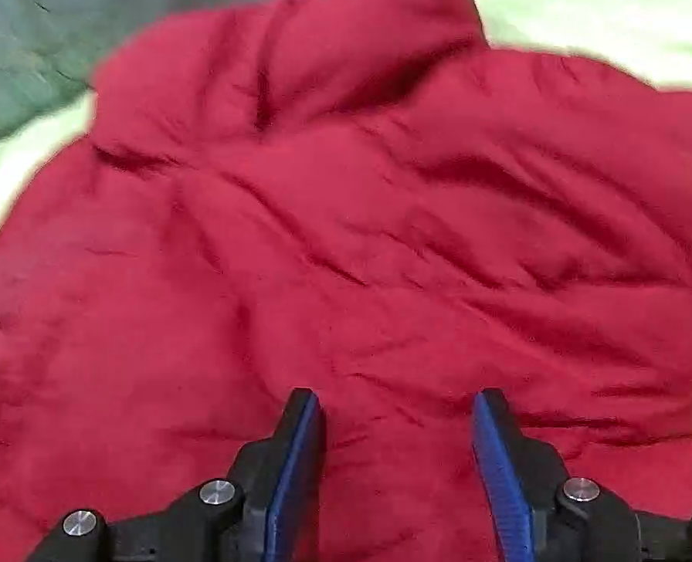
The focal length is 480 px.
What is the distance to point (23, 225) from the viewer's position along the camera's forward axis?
255 mm

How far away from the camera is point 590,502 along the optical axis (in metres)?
0.07

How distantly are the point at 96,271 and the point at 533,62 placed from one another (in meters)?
0.21

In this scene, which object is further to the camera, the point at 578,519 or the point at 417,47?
the point at 417,47

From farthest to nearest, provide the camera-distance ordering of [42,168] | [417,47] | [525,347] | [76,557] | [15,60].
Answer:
[15,60] → [42,168] → [417,47] → [525,347] → [76,557]

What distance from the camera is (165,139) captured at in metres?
0.25

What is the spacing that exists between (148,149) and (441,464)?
0.24m

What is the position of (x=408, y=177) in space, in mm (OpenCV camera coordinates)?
(20, -34, 153)

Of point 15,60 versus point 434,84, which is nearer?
point 434,84

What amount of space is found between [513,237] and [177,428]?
0.367 ft

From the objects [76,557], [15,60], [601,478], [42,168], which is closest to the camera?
[76,557]

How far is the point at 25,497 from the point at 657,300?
0.672 ft

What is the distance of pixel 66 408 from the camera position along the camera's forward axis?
141mm

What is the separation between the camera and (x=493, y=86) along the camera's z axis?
0.640 ft

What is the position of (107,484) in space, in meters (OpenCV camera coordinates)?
(-0.072, 0.060, 0.119)

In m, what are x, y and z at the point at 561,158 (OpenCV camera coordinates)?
(0.062, -0.036, 0.125)

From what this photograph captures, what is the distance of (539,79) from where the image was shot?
186 mm

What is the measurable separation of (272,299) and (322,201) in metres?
0.04

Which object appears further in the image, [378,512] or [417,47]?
[417,47]

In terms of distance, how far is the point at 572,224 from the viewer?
0.12m

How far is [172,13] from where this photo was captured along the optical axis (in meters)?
0.34

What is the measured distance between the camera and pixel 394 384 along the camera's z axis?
5.04 inches

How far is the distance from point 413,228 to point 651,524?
10.7cm
